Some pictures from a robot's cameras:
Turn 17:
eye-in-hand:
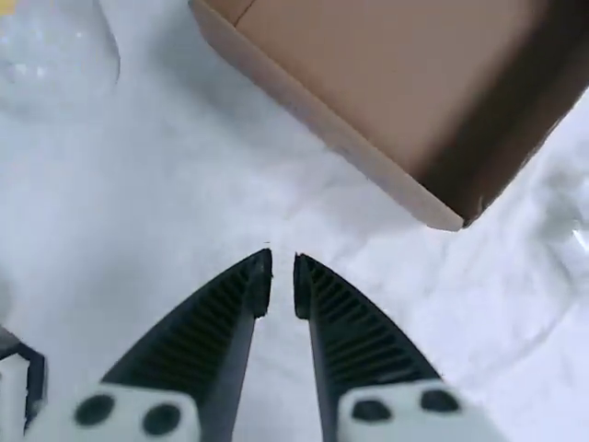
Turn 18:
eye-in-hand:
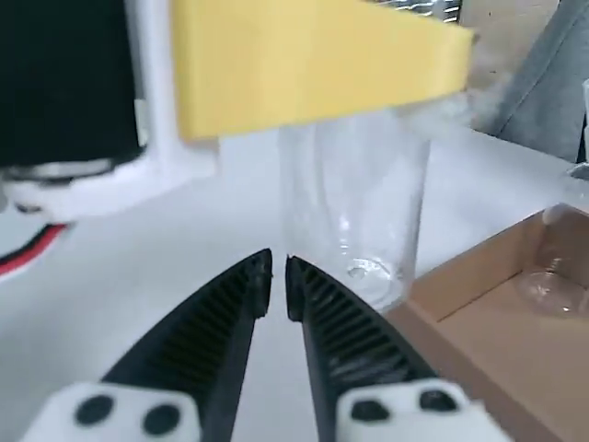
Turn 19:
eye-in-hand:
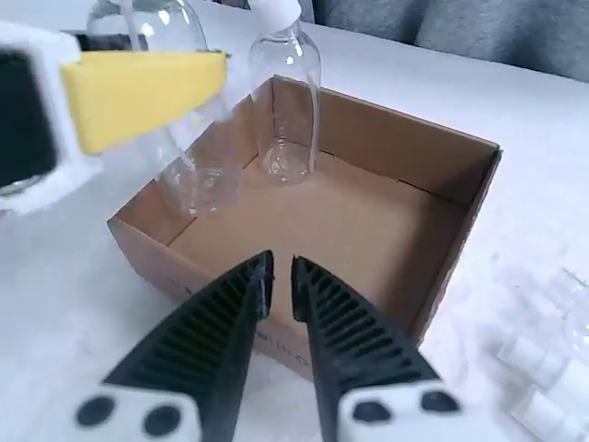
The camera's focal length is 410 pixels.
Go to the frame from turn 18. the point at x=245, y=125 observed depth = 7 cm
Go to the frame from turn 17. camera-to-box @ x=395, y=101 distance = 24 cm
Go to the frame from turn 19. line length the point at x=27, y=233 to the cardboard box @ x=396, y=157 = 26 cm
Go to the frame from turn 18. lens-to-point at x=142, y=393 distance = 8 cm
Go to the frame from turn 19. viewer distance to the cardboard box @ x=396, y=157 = 29 cm
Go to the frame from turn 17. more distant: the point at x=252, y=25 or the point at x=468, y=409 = the point at x=252, y=25
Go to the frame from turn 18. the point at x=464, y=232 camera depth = 38 cm
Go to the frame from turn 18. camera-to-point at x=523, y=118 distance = 46 cm
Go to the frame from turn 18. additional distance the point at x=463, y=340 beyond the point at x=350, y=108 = 19 cm
